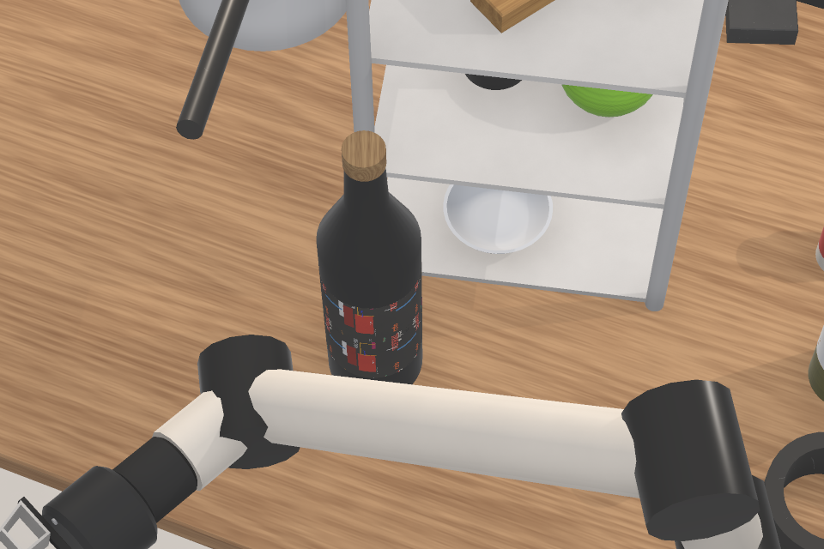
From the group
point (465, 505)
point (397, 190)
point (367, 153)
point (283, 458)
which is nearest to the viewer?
point (367, 153)

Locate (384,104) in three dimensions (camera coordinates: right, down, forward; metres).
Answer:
(-0.022, -0.132, 1.480)

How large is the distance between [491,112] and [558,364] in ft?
0.70

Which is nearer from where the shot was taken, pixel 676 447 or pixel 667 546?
pixel 676 447

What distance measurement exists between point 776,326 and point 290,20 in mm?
494

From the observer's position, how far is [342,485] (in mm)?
1479

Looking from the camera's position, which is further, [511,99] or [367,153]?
[511,99]

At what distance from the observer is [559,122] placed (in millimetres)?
1469

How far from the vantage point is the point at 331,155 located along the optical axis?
163.5 centimetres

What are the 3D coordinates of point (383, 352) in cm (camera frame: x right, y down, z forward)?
(-2.2, 5.9, 144.7)

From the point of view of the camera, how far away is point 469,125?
4.818 ft

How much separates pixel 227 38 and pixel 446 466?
1.603 ft

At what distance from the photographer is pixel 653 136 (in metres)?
1.46

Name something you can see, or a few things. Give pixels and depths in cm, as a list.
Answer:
- bottle (371,272): 135.0 cm
- box (761,21): 167.7 cm

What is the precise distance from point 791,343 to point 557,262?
0.659 ft

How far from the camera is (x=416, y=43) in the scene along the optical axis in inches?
52.39

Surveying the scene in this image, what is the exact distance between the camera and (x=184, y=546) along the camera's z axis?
2322mm

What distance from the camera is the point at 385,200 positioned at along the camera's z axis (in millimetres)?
1317
